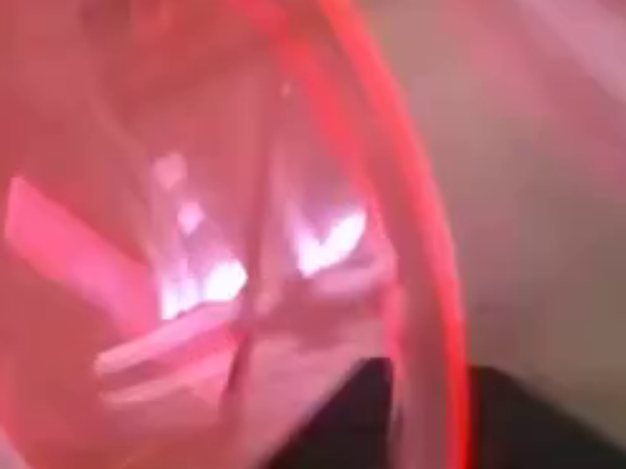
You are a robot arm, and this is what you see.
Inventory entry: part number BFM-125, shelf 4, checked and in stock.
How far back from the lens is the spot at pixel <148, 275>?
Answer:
approx. 120 millimetres
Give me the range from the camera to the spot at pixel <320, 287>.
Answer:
approx. 104 millimetres
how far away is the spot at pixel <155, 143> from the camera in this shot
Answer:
approx. 114 millimetres
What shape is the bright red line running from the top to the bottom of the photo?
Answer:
A long curve
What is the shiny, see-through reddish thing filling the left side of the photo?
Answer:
It looks like a see-through red or pink plastic item, but exactly what it is can't be made out.
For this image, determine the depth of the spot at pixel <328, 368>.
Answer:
approx. 106 millimetres
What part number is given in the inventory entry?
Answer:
The part number is BFM-125.
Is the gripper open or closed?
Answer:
It's not clear from this photo whether the gripper is open or closed.
